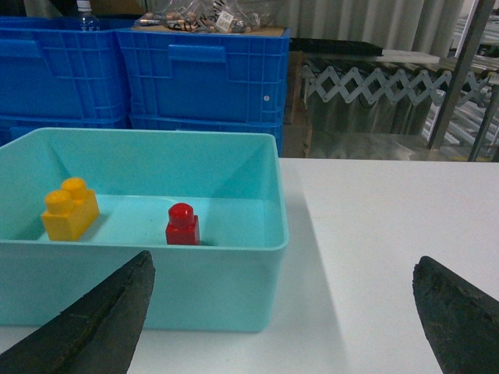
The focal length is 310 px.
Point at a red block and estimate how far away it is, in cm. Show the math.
Location: (182, 226)
Endpoints: (168, 224), (198, 224)
Size in pixels = 198 − 168 = 30 px
Physical size ≈ 3.1 cm
Distance = focal length × physical size / size in pixels = 310 × 3.1 / 30 = 32.0 cm
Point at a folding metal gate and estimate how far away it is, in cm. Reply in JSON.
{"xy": [367, 86], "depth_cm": 142.3}
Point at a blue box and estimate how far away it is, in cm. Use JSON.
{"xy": [195, 288], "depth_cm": 22.9}
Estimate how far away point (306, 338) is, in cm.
26.7
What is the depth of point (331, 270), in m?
0.340
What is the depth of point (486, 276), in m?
0.345
